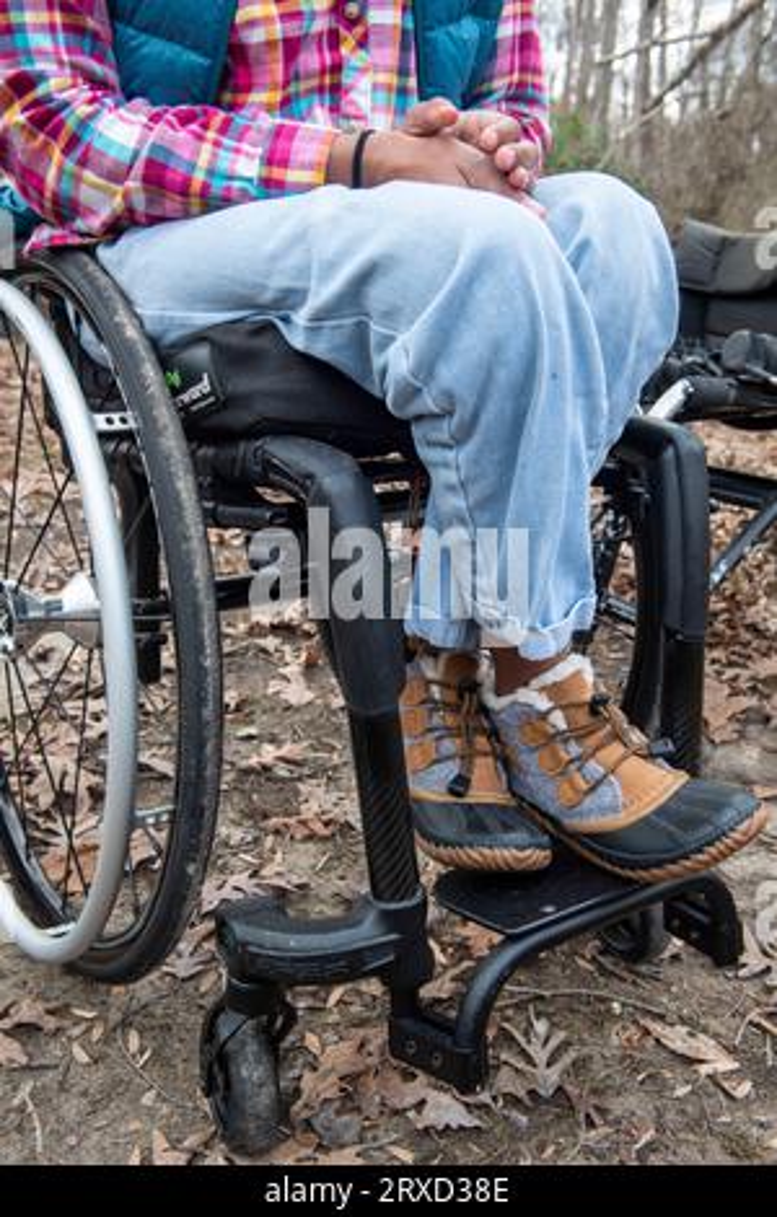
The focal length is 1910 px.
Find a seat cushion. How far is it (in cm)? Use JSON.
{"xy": [273, 392], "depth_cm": 169.0}
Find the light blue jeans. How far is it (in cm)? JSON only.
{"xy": [451, 350], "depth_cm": 157.6}
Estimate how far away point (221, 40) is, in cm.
178.4
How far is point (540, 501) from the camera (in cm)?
159.9
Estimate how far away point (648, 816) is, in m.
1.701
